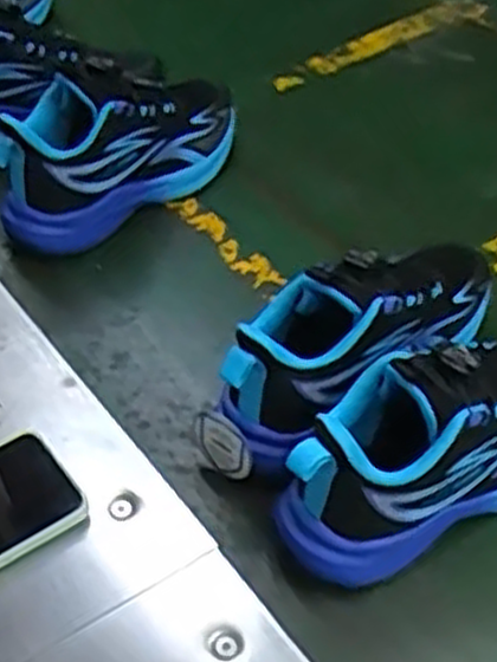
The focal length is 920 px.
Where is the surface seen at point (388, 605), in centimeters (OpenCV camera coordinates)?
(8.0, 15.9, 52.6)

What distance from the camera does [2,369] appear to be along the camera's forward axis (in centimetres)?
62.5

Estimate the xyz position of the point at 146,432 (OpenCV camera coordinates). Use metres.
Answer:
(-0.069, 0.069, 0.616)

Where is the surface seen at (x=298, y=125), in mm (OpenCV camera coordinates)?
(44, -188, 899)

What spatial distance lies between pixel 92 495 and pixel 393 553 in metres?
0.179

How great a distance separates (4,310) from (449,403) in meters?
0.344

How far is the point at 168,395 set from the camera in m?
0.637

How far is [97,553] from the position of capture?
1.722 feet

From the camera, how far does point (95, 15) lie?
1031mm

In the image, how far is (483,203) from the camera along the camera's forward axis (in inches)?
30.82

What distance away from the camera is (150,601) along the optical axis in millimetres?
500

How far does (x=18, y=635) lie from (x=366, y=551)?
20.0 cm

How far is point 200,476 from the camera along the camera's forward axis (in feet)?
1.945

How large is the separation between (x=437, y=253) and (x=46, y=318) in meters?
0.292

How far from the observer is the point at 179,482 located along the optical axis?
58.4cm

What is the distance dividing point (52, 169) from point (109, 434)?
0.747ft

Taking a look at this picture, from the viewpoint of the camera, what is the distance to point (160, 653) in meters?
0.478
